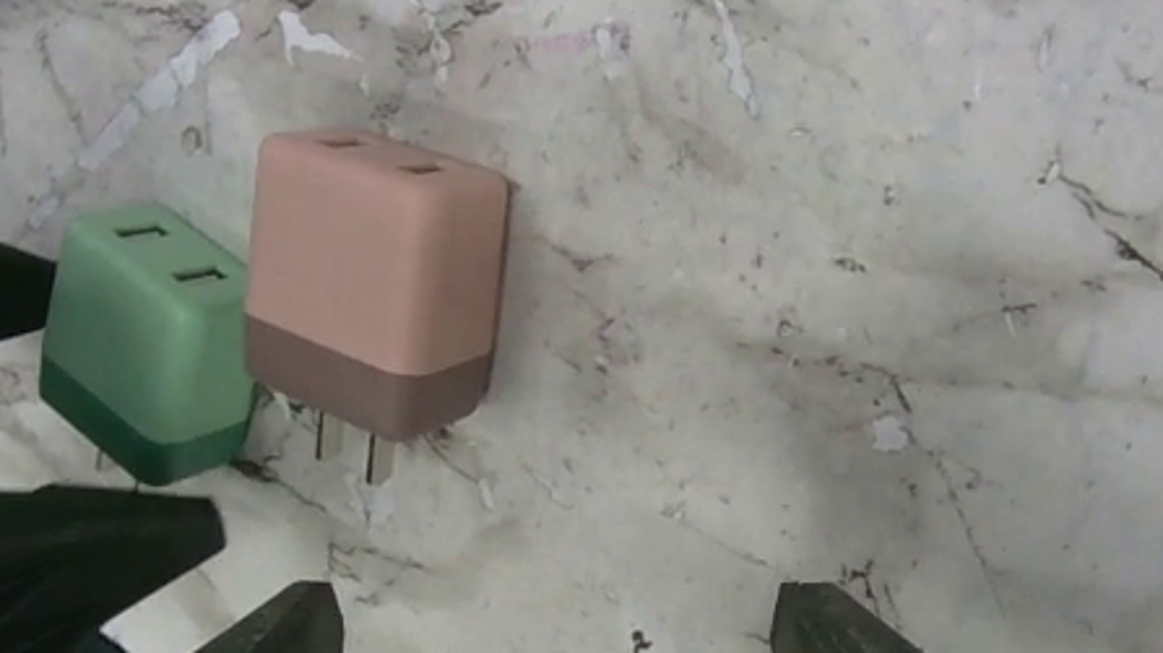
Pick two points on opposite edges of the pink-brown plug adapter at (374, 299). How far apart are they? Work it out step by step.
Real size ~ 4.4 cm
Endpoints: (249, 287), (497, 312)
Apparent size = sqrt((497 - 249)**2 + (312 - 287)**2) = 249 px
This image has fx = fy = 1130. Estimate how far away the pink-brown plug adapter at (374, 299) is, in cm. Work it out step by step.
Distance from the camera = focal length * real size / apparent size = 1130 * 4.4 / 249 = 20.0 cm
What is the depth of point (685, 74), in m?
0.176
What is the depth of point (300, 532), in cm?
25.6
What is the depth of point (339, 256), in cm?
18.8
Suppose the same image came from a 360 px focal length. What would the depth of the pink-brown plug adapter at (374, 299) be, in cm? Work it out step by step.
Distance from the camera = focal length * real size / apparent size = 360 * 4.4 / 249 = 6.4 cm
